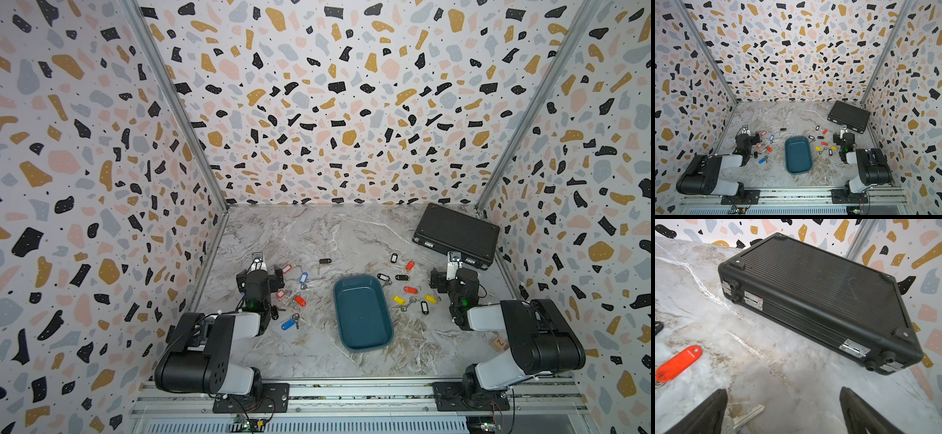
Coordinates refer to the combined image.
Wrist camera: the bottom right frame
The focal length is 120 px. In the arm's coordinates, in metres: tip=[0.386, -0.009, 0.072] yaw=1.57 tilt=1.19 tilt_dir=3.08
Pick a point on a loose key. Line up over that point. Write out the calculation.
Loose key: at (743, 418)
Going straight down, the gripper lands at: (777, 408)
Gap right in the image ≈ -0.035 m
Gap up in the image ≈ -0.009 m
Image right, in the arm's axes = (cos(yaw), sin(yaw)) = (cos(1.57), sin(1.57)) = (0.001, 1.000)
Image up, in the arm's axes = (-sin(yaw), cos(yaw)) = (-1.000, 0.001)
Move = gap right · image right + gap up · image up = -0.035 · (0.001, 1.000) + (-0.009) · (-1.000, 0.001) = (0.009, -0.035) m
New position = tip + move = (0.386, -0.009) + (0.009, -0.035) = (0.395, -0.044) m
Length of the move = √(0.009² + (-0.035)²) = 0.036 m
Lined up already (within 0.02 m)? 0.036 ≥ 0.02, so no
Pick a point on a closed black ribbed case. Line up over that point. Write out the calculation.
Closed black ribbed case: at (819, 293)
Going straight down, the gripper lands at: (777, 408)
Gap right in the image ≈ 0.050 m
Gap up in the image ≈ 0.127 m
Image right, in the arm's axes = (cos(yaw), sin(yaw)) = (cos(1.57), sin(1.57)) = (0.001, 1.000)
Image up, in the arm's axes = (-sin(yaw), cos(yaw)) = (-1.000, 0.001)
Move = gap right · image right + gap up · image up = 0.050 · (0.001, 1.000) + 0.127 · (-1.000, 0.001) = (-0.127, 0.050) m
New position = tip + move = (0.386, -0.009) + (-0.127, 0.050) = (0.259, 0.041) m
Length of the move = √((-0.127)² + 0.050²) = 0.136 m
Lined up already (within 0.02 m)? 0.136 ≥ 0.02, so no
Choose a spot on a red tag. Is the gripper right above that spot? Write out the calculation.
Red tag: at (679, 362)
Going straight down, the gripper lands at: (777, 408)
Gap right in the image ≈ -0.122 m
Gap up in the image ≈ 0.040 m
Image right, in the arm's axes = (cos(yaw), sin(yaw)) = (cos(1.57), sin(1.57)) = (0.001, 1.000)
Image up, in the arm's axes = (-sin(yaw), cos(yaw)) = (-1.000, 0.001)
Move = gap right · image right + gap up · image up = -0.122 · (0.001, 1.000) + 0.040 · (-1.000, 0.001) = (-0.040, -0.122) m
New position = tip + move = (0.386, -0.009) + (-0.040, -0.122) = (0.346, -0.131) m
Length of the move = √((-0.040)² + (-0.122)²) = 0.128 m
Lined up (within 0.02 m)? 0.128 ≥ 0.02, so no
